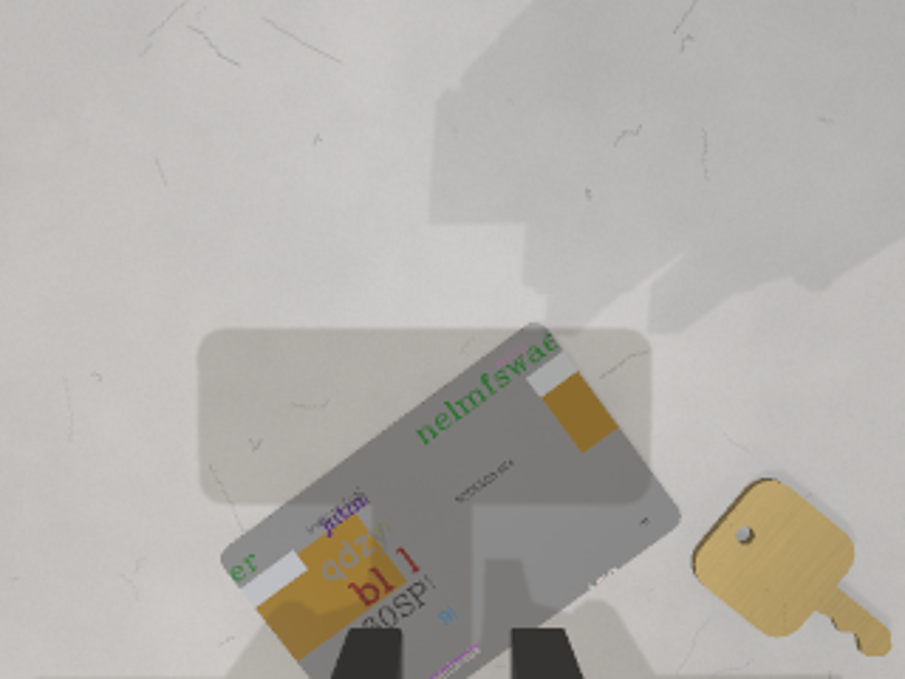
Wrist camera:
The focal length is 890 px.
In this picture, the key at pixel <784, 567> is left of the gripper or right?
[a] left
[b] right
[b]
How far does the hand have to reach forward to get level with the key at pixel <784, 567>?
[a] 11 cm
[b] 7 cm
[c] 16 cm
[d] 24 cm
[b]
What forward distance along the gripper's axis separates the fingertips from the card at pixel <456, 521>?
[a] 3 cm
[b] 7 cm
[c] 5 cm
[b]
